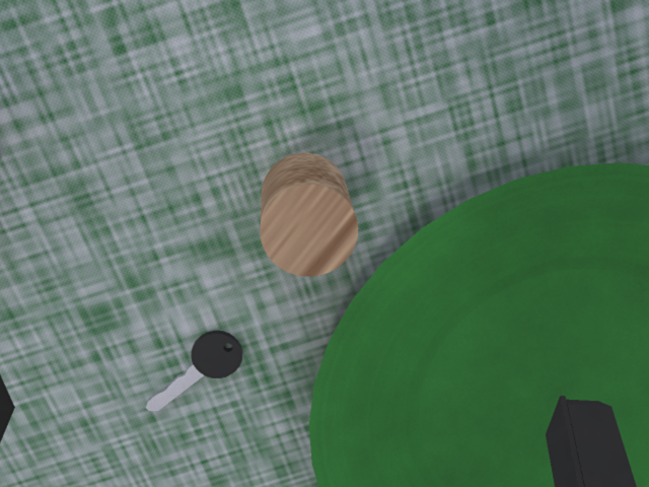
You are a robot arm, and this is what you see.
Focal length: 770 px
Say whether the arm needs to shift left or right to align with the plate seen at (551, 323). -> right
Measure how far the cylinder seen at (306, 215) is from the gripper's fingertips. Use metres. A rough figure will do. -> 0.14 m
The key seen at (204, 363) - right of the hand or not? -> no
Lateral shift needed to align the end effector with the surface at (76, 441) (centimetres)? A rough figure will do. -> left: 11 cm
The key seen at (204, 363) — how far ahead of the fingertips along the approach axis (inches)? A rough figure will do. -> 5 in
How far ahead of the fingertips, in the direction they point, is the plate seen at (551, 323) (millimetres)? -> 149 mm
